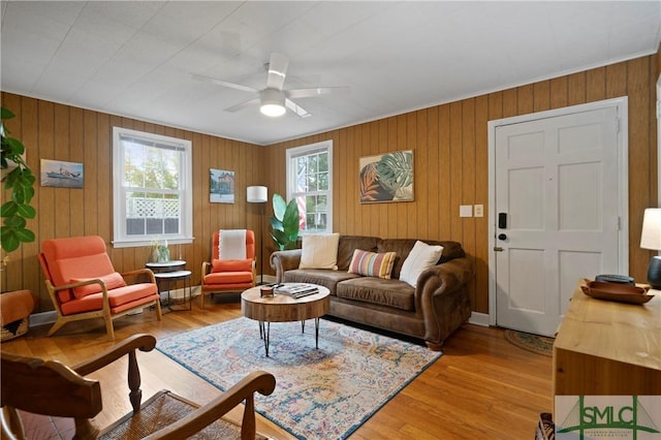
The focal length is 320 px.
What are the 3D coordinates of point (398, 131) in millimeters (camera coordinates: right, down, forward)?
(843, -1100, 3969)

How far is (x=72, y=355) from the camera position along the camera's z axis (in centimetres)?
265

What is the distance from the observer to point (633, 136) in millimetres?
2586

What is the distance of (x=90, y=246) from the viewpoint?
353cm

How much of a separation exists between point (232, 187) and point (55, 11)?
327 cm

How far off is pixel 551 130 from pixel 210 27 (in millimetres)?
3000

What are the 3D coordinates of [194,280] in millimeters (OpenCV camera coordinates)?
(-2002, 890, 4695)

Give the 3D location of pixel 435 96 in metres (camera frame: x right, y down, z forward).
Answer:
(1.13, -1.33, 3.44)

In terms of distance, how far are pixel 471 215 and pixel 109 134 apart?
172 inches

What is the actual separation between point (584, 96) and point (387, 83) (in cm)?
171

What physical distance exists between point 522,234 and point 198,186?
4216 millimetres

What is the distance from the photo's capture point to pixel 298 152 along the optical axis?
512cm

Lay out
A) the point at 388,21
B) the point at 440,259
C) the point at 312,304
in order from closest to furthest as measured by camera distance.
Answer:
the point at 388,21 → the point at 312,304 → the point at 440,259

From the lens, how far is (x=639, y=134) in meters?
2.56

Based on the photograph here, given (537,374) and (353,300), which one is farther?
(353,300)

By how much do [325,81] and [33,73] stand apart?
2642mm

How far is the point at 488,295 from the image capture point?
3.31m

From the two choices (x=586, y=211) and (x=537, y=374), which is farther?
(x=586, y=211)

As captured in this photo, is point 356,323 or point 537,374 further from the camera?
point 356,323

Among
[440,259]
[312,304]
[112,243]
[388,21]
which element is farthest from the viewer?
[112,243]

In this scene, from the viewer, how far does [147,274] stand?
13.5 feet

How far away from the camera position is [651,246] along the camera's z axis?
195 cm

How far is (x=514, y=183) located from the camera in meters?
3.14
